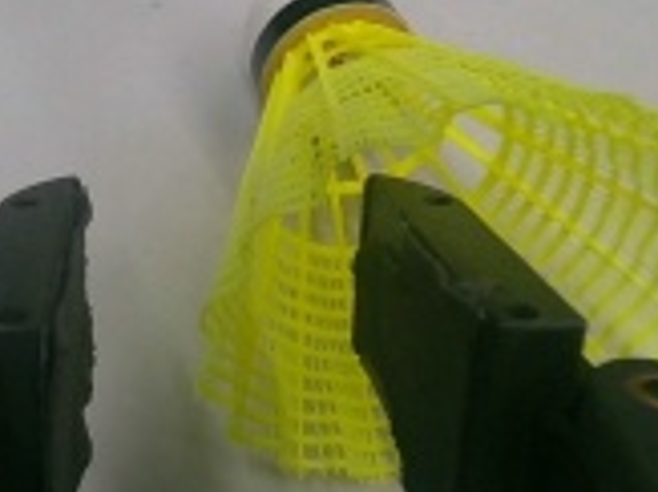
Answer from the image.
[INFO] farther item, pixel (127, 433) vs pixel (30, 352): pixel (127, 433)
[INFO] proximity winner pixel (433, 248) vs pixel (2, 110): pixel (433, 248)
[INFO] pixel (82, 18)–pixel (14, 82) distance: 2.0 cm
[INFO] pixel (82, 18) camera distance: 15.9 cm
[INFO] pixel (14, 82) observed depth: 14.8 cm
